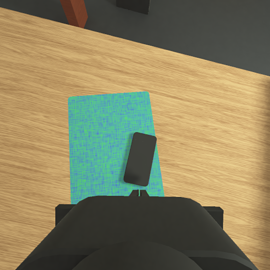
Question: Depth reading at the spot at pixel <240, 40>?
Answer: About 1.423 m.

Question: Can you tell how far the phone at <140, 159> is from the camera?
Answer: About 0.421 m.

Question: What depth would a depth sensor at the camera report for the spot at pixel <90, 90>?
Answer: About 0.475 m.

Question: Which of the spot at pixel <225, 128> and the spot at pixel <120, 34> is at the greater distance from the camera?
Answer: The spot at pixel <120, 34>.

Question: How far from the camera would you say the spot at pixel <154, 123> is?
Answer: About 0.460 m.

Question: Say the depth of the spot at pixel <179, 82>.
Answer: About 0.499 m.

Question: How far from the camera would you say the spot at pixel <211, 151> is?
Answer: About 0.447 m.

